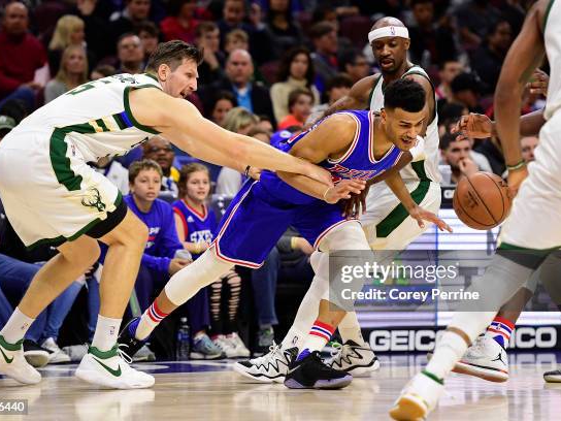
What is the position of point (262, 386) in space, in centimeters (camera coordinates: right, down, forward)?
(-10, 98, 1146)

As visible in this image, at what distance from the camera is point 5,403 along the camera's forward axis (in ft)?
31.9

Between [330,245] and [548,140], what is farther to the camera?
[330,245]

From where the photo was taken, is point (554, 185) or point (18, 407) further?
point (18, 407)

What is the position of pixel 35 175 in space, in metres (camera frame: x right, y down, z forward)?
(-1.27, -0.18, 10.71)

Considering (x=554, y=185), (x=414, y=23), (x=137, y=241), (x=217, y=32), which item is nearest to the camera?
(x=554, y=185)

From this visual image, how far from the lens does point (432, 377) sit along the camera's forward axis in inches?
311

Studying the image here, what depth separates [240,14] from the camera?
24.9 m

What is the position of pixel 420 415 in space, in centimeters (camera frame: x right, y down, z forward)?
(52, 76, 770)

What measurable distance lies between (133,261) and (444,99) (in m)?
12.4

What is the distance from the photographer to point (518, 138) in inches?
322

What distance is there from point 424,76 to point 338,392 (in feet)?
8.28

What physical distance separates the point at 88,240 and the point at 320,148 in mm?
1488

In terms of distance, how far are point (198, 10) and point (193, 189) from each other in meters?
10.3

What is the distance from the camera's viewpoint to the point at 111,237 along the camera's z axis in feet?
37.0

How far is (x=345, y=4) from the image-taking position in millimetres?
29848

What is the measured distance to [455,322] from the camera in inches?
322

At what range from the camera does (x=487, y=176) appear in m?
11.4

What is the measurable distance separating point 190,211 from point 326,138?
5.36 metres

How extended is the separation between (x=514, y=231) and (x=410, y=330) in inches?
334

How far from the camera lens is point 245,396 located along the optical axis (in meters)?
10.5

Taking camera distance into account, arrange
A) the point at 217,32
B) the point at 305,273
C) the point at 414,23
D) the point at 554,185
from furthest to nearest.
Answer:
the point at 414,23 > the point at 217,32 > the point at 305,273 > the point at 554,185
